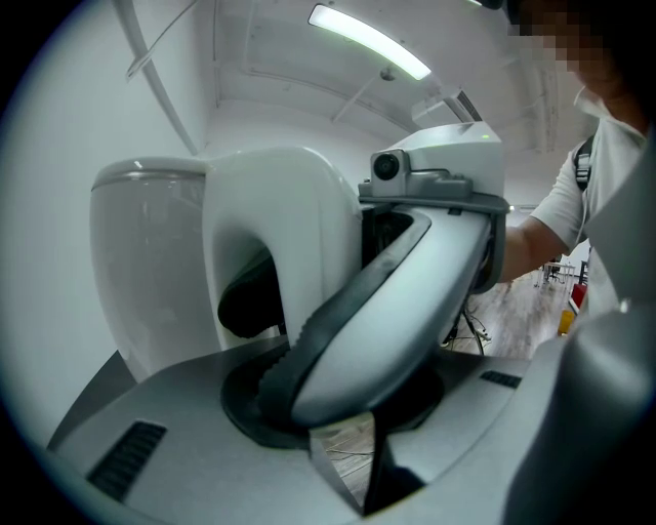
The distance from the camera to point (368, 124) comes out to 2.0 metres.
The distance from the camera to point (377, 128) is 2.1 metres.
Relative to the camera, point (365, 172) sits at a depth of 2.3 metres.
From the lens, point (230, 126) is about 1.4 metres away.
The distance from the camera to point (275, 121) comes out to 1.6 metres.
Relative to point (204, 134), point (365, 131) is further back by 0.9 metres.
